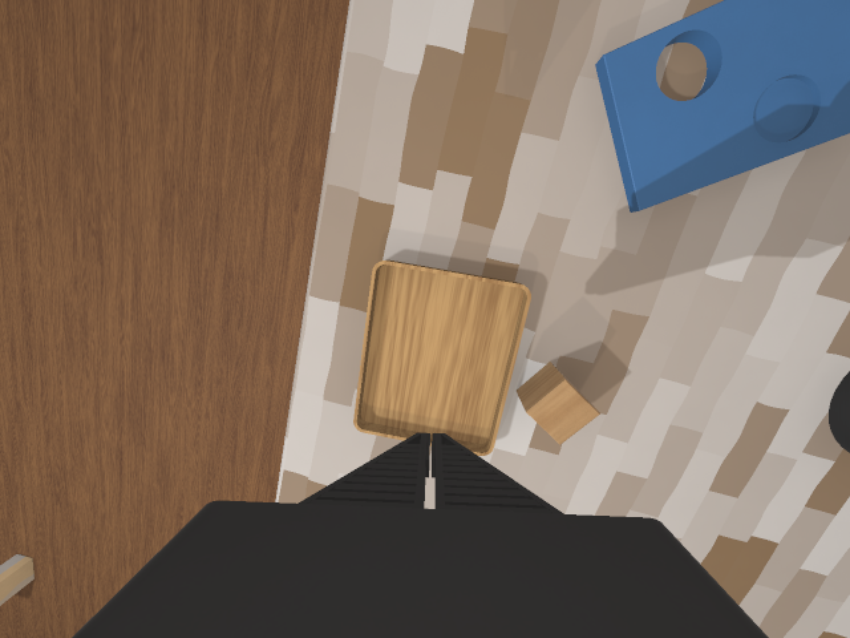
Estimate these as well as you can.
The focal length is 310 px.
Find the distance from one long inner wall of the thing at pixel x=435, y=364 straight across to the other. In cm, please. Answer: 9.8
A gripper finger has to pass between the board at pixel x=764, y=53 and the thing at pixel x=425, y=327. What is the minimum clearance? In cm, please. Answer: 7.7
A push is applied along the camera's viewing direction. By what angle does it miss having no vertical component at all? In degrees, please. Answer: 76
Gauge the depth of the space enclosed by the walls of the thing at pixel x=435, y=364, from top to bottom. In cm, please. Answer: 1.1
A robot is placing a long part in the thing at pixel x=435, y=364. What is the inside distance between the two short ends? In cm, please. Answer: 12.1
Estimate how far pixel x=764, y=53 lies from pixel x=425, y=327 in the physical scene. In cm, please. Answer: 23.4
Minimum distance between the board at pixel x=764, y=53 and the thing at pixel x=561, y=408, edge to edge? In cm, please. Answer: 10.6
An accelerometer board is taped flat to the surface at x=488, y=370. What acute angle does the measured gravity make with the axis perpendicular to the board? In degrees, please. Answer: 0
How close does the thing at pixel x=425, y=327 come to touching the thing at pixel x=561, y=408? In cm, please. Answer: 0.9
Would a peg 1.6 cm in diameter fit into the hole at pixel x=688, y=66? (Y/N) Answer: Y.
